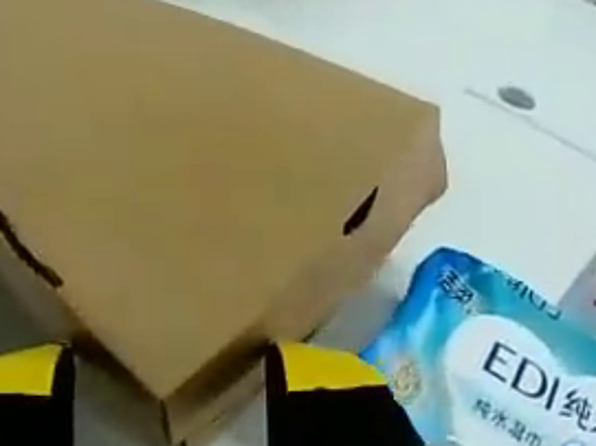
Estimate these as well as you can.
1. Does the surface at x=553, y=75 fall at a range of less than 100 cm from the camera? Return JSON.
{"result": true}
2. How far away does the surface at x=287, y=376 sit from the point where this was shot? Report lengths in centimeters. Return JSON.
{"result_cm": 10.0}
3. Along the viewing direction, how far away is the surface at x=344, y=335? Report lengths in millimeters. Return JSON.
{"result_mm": 214}
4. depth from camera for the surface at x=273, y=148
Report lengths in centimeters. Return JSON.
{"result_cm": 14.6}
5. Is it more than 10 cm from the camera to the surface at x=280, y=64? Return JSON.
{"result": true}
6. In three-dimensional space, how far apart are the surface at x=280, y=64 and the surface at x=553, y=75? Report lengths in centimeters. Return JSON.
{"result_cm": 40.4}
